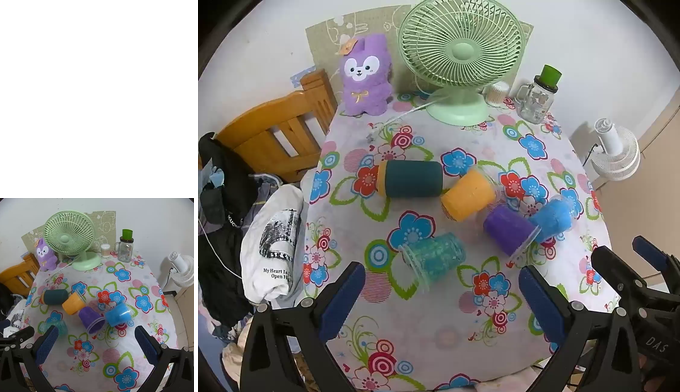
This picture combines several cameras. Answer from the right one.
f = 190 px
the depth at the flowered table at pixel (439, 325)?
About 25.5 cm.
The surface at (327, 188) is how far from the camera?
33.2 cm, roughly.
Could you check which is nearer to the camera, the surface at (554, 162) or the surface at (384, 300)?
Pretty sure it's the surface at (384, 300).
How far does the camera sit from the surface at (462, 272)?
29.3 cm.
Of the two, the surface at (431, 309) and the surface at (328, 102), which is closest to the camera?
the surface at (431, 309)
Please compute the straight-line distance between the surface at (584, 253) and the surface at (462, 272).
roughly 29.0 cm
